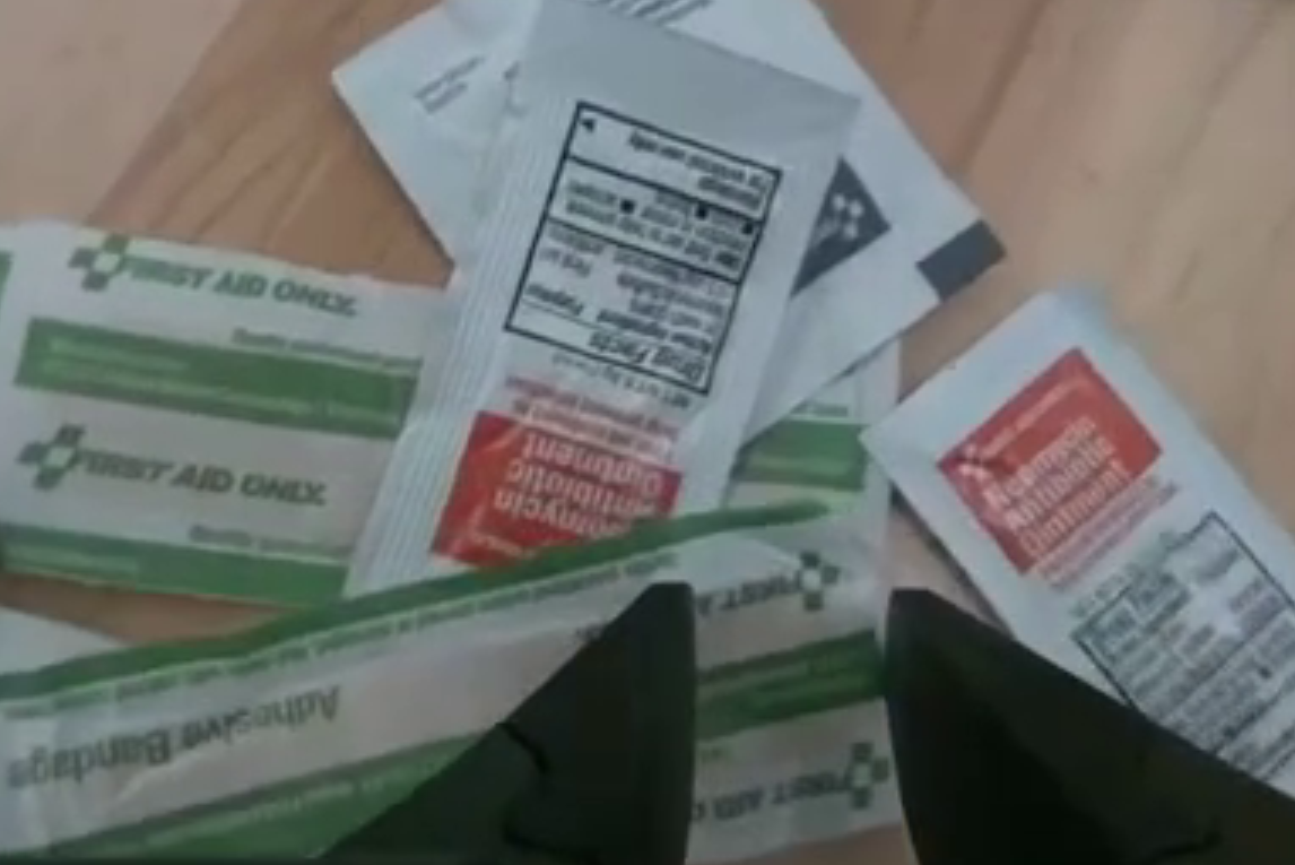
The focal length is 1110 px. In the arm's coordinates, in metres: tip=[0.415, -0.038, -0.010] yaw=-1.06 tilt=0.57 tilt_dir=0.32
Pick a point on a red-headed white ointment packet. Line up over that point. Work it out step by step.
Red-headed white ointment packet: pixel (1103, 524)
Spot straight below the gripper: (788, 627)
Error right in the image ~ 0.035 m
Error up in the image ~ 0.010 m
Image right, in the arm's axes = (cos(yaw), sin(yaw)) = (cos(-1.06), sin(-1.06)) = (0.489, -0.872)
Image up, in the arm's axes = (-sin(yaw), cos(yaw)) = (0.872, 0.489)
Move = error right * image right + error up * image up = 0.035 * (0.489, -0.872) + 0.010 * (0.872, 0.489) = (0.026, -0.026) m
Goal = tip + move = (0.415, -0.038) + (0.026, -0.026) = (0.441, -0.064) m
Distance to move = sqrt(0.026**2 + (-0.026)**2) = 0.037 m
Lined up to begin with (within 0.02 m)? 0.037 >= 0.02, so no
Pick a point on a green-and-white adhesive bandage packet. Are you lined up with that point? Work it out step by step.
Green-and-white adhesive bandage packet: pixel (167, 381)
Spot straight below the gripper: (788, 627)
Error right in the image ~ -0.062 m
Error up in the image ~ 0.024 m
Image right, in the arm's axes = (cos(yaw), sin(yaw)) = (cos(-1.06), sin(-1.06)) = (0.489, -0.872)
Image up, in the arm's axes = (-sin(yaw), cos(yaw)) = (0.872, 0.489)
Move = error right * image right + error up * image up = -0.062 * (0.489, -0.872) + 0.024 * (0.872, 0.489) = (-0.009, 0.066) m
Goal = tip + move = (0.415, -0.038) + (-0.009, 0.066) = (0.406, 0.028) m
Distance to move = sqrt((-0.009)**2 + 0.066**2) = 0.067 m
Lined up (within 0.02 m)? 0.067 >= 0.02, so no
